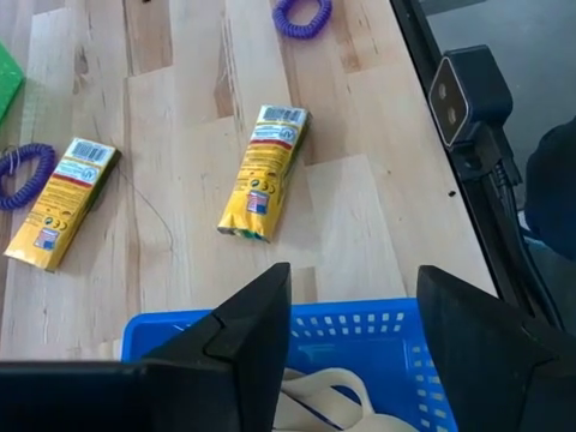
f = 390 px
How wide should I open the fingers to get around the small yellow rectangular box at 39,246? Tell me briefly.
Something like 3.5 centimeters.
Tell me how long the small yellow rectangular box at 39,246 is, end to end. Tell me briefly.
Estimated 9.4 centimeters.
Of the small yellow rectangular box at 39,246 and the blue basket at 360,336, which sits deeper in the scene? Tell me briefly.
Looks like the small yellow rectangular box.
